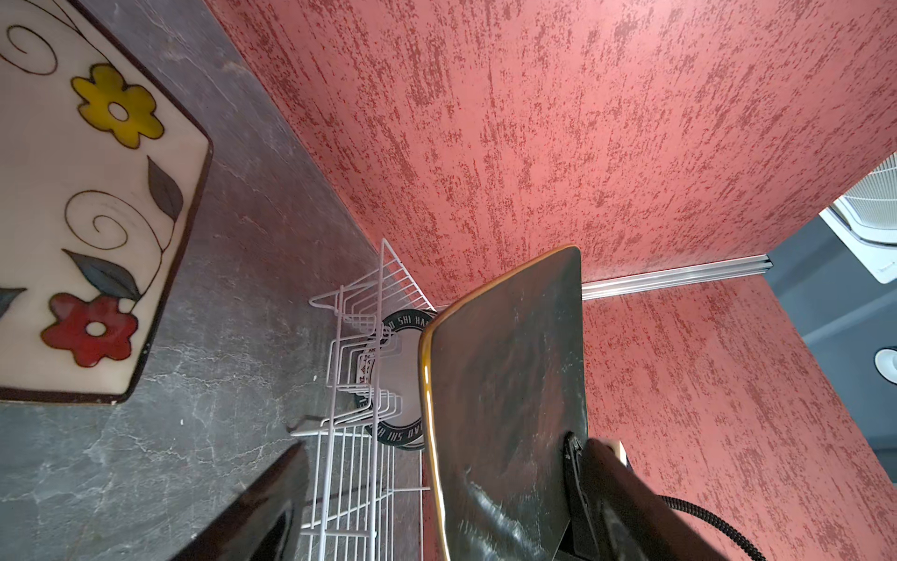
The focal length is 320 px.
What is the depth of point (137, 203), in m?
0.220
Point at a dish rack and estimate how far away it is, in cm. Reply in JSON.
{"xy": [347, 492], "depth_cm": 43.6}
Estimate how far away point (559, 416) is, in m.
0.248
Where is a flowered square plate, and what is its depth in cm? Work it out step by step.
Position in the image: (104, 150)
Endpoints: (105, 34), (105, 402)
Size in pixels = 402 - 34 = 368 px
Actual size: about 22.4 cm
Distance = focal length * actual size / size in pixels = 320 * 22.4 / 368 = 19.5 cm
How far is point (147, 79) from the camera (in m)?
0.235
